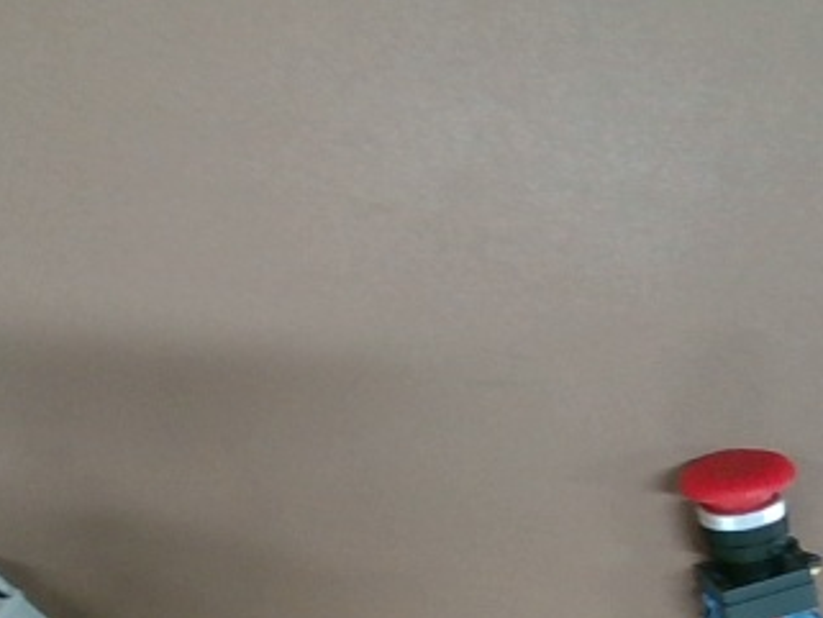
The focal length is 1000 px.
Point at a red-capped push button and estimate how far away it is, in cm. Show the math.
Location: (734, 480)
Opposite edges: (680, 482), (793, 482)
Apparent span = 793 - 680 = 113 px
True span: about 3.6 cm
Depth = focal length * true span / apparent span = 1000 * 3.6 / 113 = 31.9 cm
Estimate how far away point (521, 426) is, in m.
0.349
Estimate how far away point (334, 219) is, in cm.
33.2
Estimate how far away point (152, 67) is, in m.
0.319
